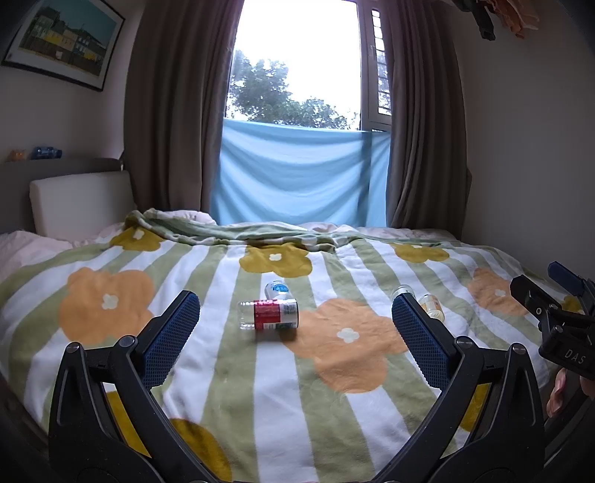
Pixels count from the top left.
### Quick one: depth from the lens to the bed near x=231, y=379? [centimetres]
The camera is 29.1 cm from the bed near x=231, y=379.

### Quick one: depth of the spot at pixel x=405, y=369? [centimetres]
The camera is 31.2 cm from the spot at pixel x=405, y=369.

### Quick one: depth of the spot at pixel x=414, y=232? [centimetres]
The camera is 110.9 cm from the spot at pixel x=414, y=232.

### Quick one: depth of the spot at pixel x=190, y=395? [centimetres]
The camera is 24.0 cm from the spot at pixel x=190, y=395.

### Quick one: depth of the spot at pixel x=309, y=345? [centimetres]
The camera is 39.1 cm from the spot at pixel x=309, y=345.

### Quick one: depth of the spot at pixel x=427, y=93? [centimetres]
The camera is 102.4 cm from the spot at pixel x=427, y=93.

